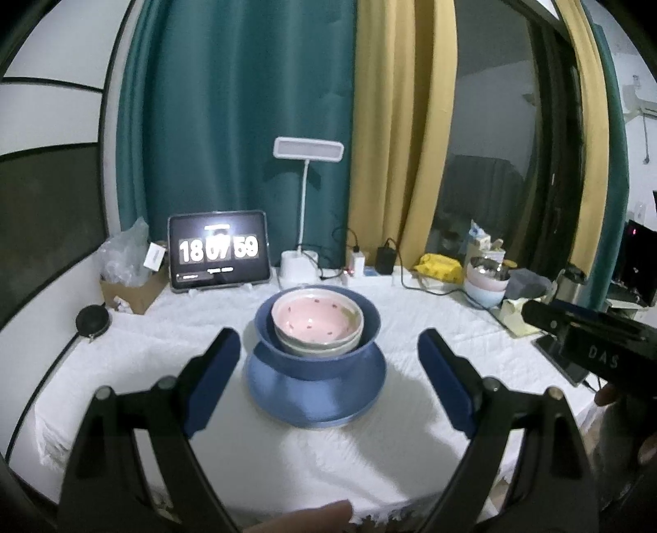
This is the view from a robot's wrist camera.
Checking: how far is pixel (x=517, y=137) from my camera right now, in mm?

925

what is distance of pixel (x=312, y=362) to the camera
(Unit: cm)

26.4

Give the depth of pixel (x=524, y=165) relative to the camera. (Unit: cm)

102.2

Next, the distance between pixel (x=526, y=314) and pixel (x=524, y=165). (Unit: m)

1.447

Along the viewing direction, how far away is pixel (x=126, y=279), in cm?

38.2

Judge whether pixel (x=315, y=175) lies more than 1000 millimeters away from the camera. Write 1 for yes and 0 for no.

0

